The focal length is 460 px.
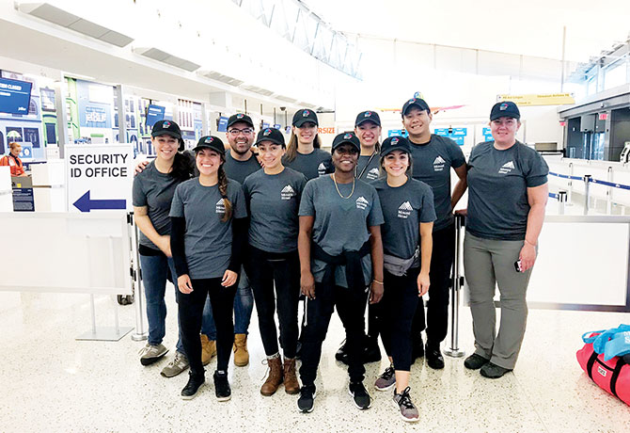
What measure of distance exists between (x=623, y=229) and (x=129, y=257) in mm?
3498

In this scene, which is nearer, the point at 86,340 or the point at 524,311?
the point at 524,311

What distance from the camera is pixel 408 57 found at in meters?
23.2

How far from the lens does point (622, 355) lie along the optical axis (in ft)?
8.43

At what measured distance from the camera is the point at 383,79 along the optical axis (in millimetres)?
7898

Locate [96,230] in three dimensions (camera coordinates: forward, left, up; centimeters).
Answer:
(351, 166, -10)

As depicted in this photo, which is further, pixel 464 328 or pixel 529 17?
pixel 529 17

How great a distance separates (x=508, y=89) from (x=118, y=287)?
708 centimetres

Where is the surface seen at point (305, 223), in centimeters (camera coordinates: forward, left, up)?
(242, 5, -4)

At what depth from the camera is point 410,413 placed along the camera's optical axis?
2432 millimetres

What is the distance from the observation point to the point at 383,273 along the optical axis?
2.52 m

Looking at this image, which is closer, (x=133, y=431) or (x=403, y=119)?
(x=133, y=431)

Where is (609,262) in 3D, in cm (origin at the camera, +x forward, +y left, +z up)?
(316, -202, -31)

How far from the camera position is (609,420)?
2.42 metres

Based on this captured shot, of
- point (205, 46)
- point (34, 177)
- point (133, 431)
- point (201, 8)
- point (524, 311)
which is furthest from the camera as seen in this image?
point (205, 46)

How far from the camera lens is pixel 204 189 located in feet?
8.32

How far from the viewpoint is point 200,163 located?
8.24 ft

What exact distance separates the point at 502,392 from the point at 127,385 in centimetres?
227

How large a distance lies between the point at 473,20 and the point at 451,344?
12.3 meters

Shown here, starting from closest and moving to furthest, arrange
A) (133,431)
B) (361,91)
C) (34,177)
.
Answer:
(133,431) < (34,177) < (361,91)

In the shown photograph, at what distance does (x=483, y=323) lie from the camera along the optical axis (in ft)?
9.76

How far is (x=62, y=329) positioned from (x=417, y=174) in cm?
306

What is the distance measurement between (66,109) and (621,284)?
681 cm
